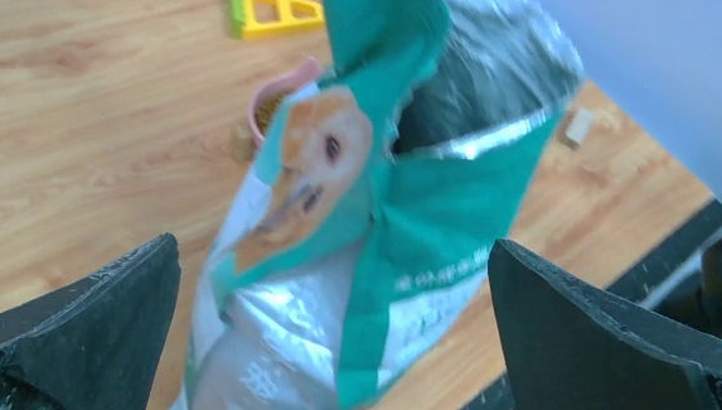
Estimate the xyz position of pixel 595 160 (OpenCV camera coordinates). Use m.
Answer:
(0.319, -0.061, 0.753)

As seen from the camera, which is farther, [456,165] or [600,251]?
[600,251]

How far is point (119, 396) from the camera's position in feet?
0.353

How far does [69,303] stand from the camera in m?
0.094

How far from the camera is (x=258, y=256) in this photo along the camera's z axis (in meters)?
0.245

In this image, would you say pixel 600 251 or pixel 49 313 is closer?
pixel 49 313

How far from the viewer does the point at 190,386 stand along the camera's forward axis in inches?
14.29

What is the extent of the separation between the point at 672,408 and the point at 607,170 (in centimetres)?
74.1

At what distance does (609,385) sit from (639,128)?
2.742ft

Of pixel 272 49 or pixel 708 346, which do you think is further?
pixel 272 49

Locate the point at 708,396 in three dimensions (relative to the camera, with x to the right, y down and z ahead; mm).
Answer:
(41, 22, 66)

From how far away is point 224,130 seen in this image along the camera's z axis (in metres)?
0.615

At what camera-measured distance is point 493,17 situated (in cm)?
21.0

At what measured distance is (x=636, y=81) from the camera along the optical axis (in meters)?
0.856

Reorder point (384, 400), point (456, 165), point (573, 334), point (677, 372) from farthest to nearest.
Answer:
1. point (384, 400)
2. point (456, 165)
3. point (573, 334)
4. point (677, 372)

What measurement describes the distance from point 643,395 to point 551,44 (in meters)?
0.157

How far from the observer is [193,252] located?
52.5 cm

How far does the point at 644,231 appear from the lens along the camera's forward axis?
0.704 metres

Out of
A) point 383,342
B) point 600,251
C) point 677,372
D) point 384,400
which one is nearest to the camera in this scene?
point 677,372

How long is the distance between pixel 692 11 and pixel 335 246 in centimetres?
76.7

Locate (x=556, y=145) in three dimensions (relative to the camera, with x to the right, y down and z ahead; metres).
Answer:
(0.265, -0.081, 0.750)

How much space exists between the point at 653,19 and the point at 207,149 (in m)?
0.667

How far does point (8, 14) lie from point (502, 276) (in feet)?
2.322
